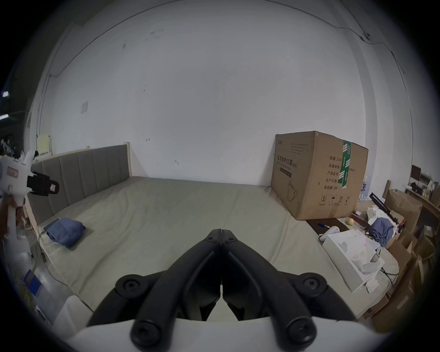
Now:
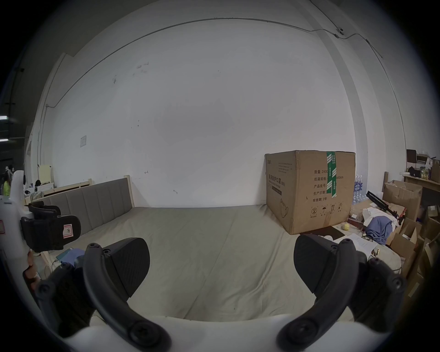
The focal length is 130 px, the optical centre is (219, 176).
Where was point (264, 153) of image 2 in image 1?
[275, 134]
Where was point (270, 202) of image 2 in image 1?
[275, 184]
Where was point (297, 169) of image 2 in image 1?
[313, 150]
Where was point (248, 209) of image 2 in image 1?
[252, 189]
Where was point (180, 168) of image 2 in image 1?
[185, 137]
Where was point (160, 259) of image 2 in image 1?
[155, 232]
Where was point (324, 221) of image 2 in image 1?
[330, 212]
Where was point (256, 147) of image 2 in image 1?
[268, 125]
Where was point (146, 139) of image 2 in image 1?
[151, 105]
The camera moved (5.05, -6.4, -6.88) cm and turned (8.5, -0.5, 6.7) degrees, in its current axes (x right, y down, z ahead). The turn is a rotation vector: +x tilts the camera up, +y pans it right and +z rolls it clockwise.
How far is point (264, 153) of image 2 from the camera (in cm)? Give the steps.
Match in image 1: (275, 134)
Lens distortion: too large to triangulate
Depth by eye: about 121.8 cm
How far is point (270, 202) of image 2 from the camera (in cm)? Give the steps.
Match in image 1: (275, 184)
Lens distortion: small
Corrected for the turn = (275, 184) rotated by (-8.5, 0.5, -6.7) degrees = (279, 197)
Parallax in x = 279 - 270 = 9 px, too small to triangulate
Depth by eye: about 112.1 cm
